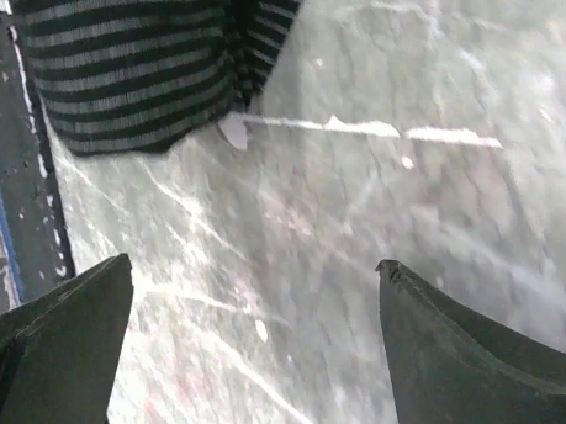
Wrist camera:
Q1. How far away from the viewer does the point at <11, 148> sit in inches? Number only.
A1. 11.6

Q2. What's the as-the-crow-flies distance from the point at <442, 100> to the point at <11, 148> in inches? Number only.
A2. 9.7

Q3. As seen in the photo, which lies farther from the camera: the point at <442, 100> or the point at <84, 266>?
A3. point at <84, 266>

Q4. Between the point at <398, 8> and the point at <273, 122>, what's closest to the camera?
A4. point at <398, 8>

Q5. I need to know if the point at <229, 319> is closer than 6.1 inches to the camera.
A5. No.

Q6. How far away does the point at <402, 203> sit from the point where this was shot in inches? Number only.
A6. 6.1

